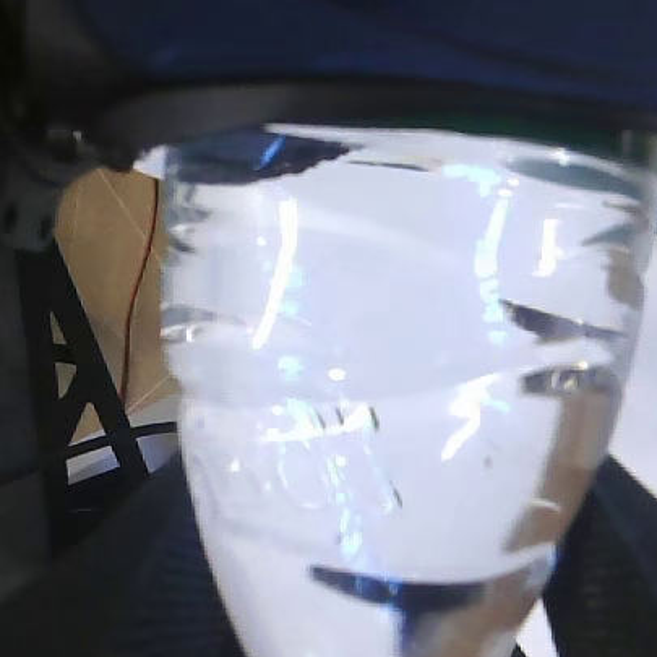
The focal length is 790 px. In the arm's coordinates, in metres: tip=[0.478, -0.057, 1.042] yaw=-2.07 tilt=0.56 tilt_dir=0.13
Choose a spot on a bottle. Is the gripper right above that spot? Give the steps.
Bottle: at (401, 310)
Spot straight below the gripper: (384, 449)
Gap right in the picture ≈ 0.016 m
Gap up in the picture ≈ 0.023 m
Picture right, in the arm's axes = (cos(yaw), sin(yaw)) = (cos(-2.07), sin(-2.07)) = (-0.479, -0.878)
Picture up, in the arm's axes = (-sin(yaw), cos(yaw)) = (0.878, -0.479)
Move = gap right × picture right + gap up × picture up = 0.016 × (-0.479, -0.878) + 0.023 × (0.878, -0.479) = (0.013, -0.025) m
Goal = tip + move = (0.478, -0.057) + (0.013, -0.025) = (0.491, -0.082) m
Distance to move = √(0.013² + (-0.025)²) = 0.028 m
Lined up (within 0.02 m)? 0.028 ≥ 0.02, so no
